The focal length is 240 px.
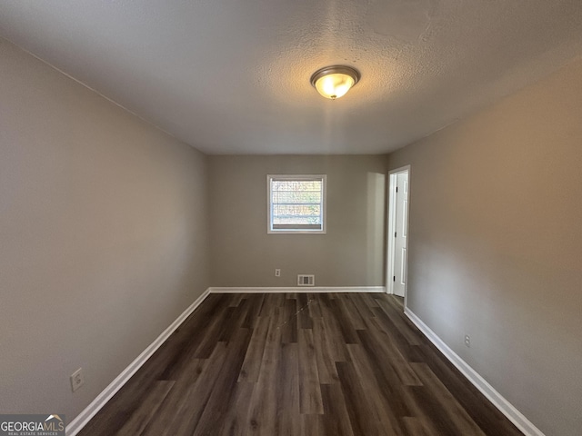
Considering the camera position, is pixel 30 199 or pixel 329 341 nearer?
pixel 30 199

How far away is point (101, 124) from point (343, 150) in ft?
9.83

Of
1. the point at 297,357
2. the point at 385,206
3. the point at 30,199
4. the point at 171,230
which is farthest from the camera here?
the point at 385,206

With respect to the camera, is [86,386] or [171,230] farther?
[171,230]

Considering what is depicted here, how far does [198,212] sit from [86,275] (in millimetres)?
2103

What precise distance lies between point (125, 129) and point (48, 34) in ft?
3.23

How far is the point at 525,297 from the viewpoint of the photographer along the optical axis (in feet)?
5.44

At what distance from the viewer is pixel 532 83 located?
158cm

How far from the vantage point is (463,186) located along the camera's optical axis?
7.41 ft

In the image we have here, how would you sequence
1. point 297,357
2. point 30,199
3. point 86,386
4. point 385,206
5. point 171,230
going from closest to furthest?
point 30,199 → point 86,386 → point 297,357 → point 171,230 → point 385,206

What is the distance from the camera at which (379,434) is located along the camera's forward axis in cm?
160

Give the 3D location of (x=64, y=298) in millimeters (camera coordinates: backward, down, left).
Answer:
(-1518, 515, 1451)

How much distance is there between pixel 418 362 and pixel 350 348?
26.0 inches

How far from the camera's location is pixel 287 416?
5.69ft

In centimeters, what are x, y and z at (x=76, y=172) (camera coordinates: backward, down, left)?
(-159, -31, 144)

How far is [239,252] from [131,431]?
271cm

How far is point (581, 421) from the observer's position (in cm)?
133

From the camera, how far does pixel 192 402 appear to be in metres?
1.85

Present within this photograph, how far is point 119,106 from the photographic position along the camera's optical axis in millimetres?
1984

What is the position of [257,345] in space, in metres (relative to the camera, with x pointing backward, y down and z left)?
(-2.61, 1.41, 0.37)

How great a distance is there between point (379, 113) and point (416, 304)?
2.47 m

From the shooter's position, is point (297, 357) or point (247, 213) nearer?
point (297, 357)

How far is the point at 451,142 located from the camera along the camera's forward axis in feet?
7.91
